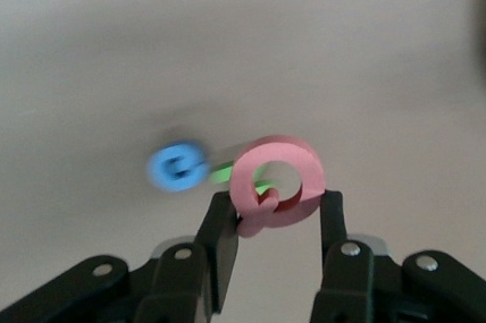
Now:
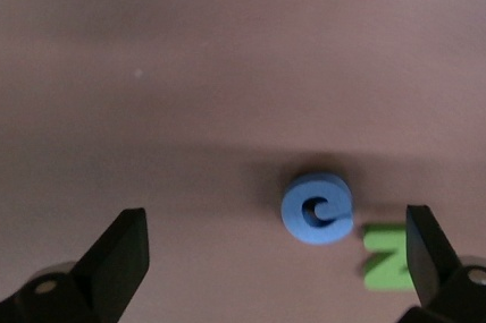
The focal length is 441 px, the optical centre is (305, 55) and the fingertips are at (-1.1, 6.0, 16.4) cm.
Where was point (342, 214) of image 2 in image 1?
[194, 163]
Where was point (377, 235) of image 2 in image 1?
[223, 170]
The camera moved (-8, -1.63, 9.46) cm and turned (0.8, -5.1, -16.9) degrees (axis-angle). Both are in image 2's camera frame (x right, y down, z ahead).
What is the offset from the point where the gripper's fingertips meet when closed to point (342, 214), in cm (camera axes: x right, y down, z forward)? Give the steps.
In image 1: (194, 163)
Lens distortion: small
With the camera's turn undone = (194, 163) rotated by (-0.8, 5.1, 16.9) degrees = (207, 136)
Shift in x = 207 − 342 = -135 px
Pixels from centre = 207 − 305 = -98 px
Depth = (focal length × move right − pixels from centre × move ahead) / shift = (441 × (-8) − (-98) × 9.46) / (-135) = (-3528 − (-927.08)) / (-135) = -2600.92 / (-135) = 19.3 cm
Right of the camera = (x − centre x) × depth / focal length = (342 − 305) × 19.3 / 441 = 1.6 cm
Down from the camera = (y − centre y) × depth / focal length = (214 − 55) × 19.3 / 441 = 7.0 cm
Offset = (right, down, depth) − fingertips = (1.6, 7.0, 19.3) − (-1.1, 6.0, 16.4) = (2.7, 1.0, 2.9) cm
Between the fingers? no
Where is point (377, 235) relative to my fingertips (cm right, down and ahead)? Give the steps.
In image 1: (223, 170)
Lens distortion: small
With the camera's turn undone = (223, 170) rotated by (-0.8, 5.1, 16.9) degrees = (232, 152)
Shift in x = 232 − 377 = -145 px
Pixels from centre = 232 − 305 = -73 px
Depth = (focal length × move right − pixels from centre × move ahead) / shift = (441 × (-8) − (-73) × 9.46) / (-145) = (-3528 − (-690.58)) / (-145) = -2837.42 / (-145) = 19.6 cm
Right of the camera = (x − centre x) × depth / focal length = (377 − 305) × 19.6 / 441 = 3.2 cm
Down from the camera = (y − centre y) × depth / focal length = (235 − 55) × 19.6 / 441 = 8.0 cm
Offset = (right, down, depth) − fingertips = (3.2, 8.0, 19.6) − (-1.1, 6.0, 16.4) = (4.3, 2.0, 3.2) cm
Between the fingers? no
